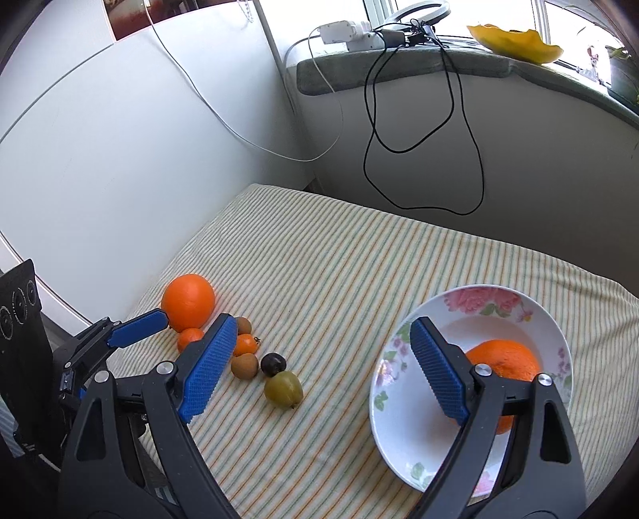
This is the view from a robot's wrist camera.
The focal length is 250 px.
For my depth test, please say which of the point at (404, 278) and the point at (219, 89) is the farther object.
Answer:
the point at (219, 89)
How far is the point at (188, 333) to the point at (322, 313), in centimetres?
Answer:
14.7 cm
Tell which is farther away: the point at (188, 333) or the point at (286, 210).
Answer:
the point at (286, 210)
Please compare the point at (301, 380) and the point at (322, 313) and say which is nearer to the camera.
Answer:
the point at (301, 380)
Camera-to-point at (272, 364) range, in centimetres?
Answer:
20.1 cm
Between the point at (272, 364) and the point at (286, 210), how far is it, in centimetres?
Answer:
23.5 cm
distance the point at (301, 380) and the point at (219, 89)
Report lengths in centimetres.
Answer:
47.3 cm
